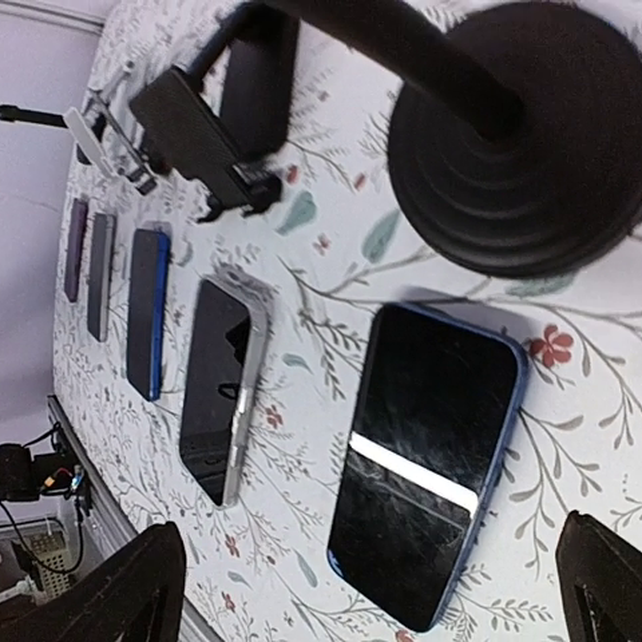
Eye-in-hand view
Measured at the fingertips, my distance to the phone at x=444, y=380 is 87 mm.
